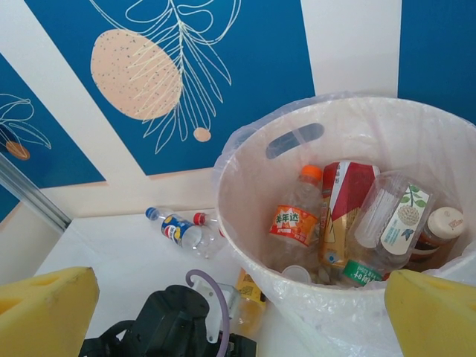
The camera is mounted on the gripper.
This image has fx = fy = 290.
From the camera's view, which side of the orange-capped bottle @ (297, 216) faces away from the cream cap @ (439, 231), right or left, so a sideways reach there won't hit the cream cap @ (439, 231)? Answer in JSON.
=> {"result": "left"}
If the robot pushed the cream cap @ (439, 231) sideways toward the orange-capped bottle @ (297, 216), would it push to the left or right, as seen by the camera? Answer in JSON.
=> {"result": "left"}
